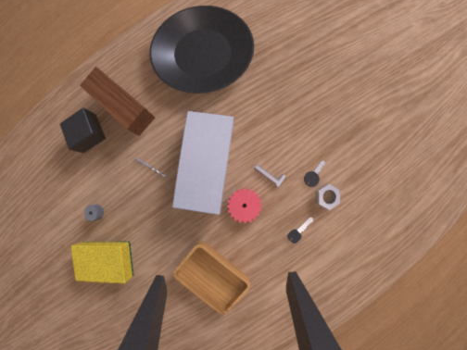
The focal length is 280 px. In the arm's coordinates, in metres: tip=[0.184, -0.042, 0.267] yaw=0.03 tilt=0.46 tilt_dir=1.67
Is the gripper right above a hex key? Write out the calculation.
Hex key: at (270, 176)
Where the gripper would land: (230, 228)
Offset right in the image: about 0.058 m
Offset up in the image: about 0.073 m
Image right, in the arm's axes = (cos(yaw), sin(yaw)) = (cos(0.03), sin(0.03)) = (1.000, 0.030)
Image up, in the arm's axes = (-sin(yaw), cos(yaw)) = (-0.030, 1.000)
Move = offset right * image right + offset up * image up = 0.058 * (1.000, 0.030) + 0.073 * (-0.030, 1.000) = (0.056, 0.075) m
New position = tip + move = (0.184, -0.042) + (0.056, 0.075) = (0.240, 0.033) m
Distance to move = sqrt(0.056^2 + 0.075^2) = 0.094 m
Lined up (within 0.02 m)? 0.094 >= 0.02, so no
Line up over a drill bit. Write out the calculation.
Drill bit: at (150, 167)
Where the gripper would land: (230, 228)
Offset right in the image: about -0.114 m
Offset up in the image: about 0.092 m
Image right, in the arm's axes = (cos(yaw), sin(yaw)) = (cos(0.03), sin(0.03)) = (1.000, 0.030)
Image up, in the arm's axes = (-sin(yaw), cos(yaw)) = (-0.030, 1.000)
Move = offset right * image right + offset up * image up = -0.114 * (1.000, 0.030) + 0.092 * (-0.030, 1.000) = (-0.117, 0.089) m
New position = tip + move = (0.184, -0.042) + (-0.117, 0.089) = (0.067, 0.047) m
Distance to move = sqrt((-0.117)^2 + 0.089^2) = 0.147 m
Lined up before the move (within 0.02 m)? 0.147 >= 0.02, so no
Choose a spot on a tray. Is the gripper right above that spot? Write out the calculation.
Tray: at (212, 278)
Where the gripper would land: (230, 228)
Offset right in the image: about -0.027 m
Offset up in the image: about -0.073 m
Image right, in the arm's axes = (cos(yaw), sin(yaw)) = (cos(0.03), sin(0.03)) = (1.000, 0.030)
Image up, in the arm's axes = (-sin(yaw), cos(yaw)) = (-0.030, 1.000)
Move = offset right * image right + offset up * image up = -0.027 * (1.000, 0.030) + (-0.073) * (-0.030, 1.000) = (-0.025, -0.074) m
New position = tip + move = (0.184, -0.042) + (-0.025, -0.074) = (0.159, -0.116) m
Distance to move = sqrt((-0.025)^2 + (-0.074)^2) = 0.078 m
Lined up (within 0.02 m)? 0.078 >= 0.02, so no
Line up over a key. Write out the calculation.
Key: at (297, 232)
Where the gripper would land: (230, 228)
Offset right in the image: about 0.098 m
Offset up in the image: about -0.009 m
Image right, in the arm's axes = (cos(yaw), sin(yaw)) = (cos(0.03), sin(0.03)) = (1.000, 0.030)
Image up, in the arm's axes = (-sin(yaw), cos(yaw)) = (-0.030, 1.000)
Move = offset right * image right + offset up * image up = 0.098 * (1.000, 0.030) + (-0.009) * (-0.030, 1.000) = (0.098, -0.006) m
New position = tip + move = (0.184, -0.042) + (0.098, -0.006) = (0.282, -0.048) m
Distance to move = sqrt(0.098^2 + (-0.006)^2) = 0.098 m
Lined up before the move (within 0.02 m)? 0.098 >= 0.02, so no
